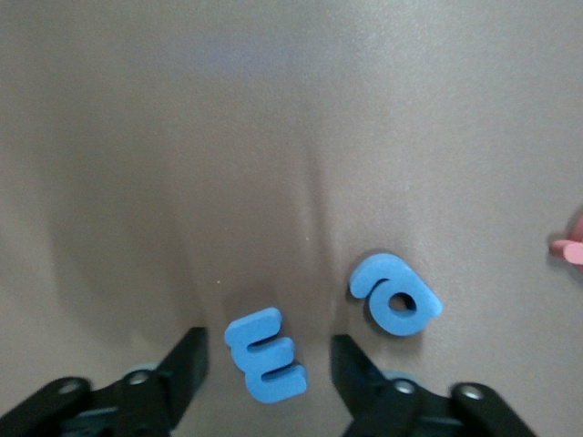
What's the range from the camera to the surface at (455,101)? 5.1 in.
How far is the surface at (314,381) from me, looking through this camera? 5.9 in.
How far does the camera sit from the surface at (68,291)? 5.9 in.
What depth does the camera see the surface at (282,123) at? 5.3 in.
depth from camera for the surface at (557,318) 5.4 in.
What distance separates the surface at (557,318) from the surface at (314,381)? 3.9 in.
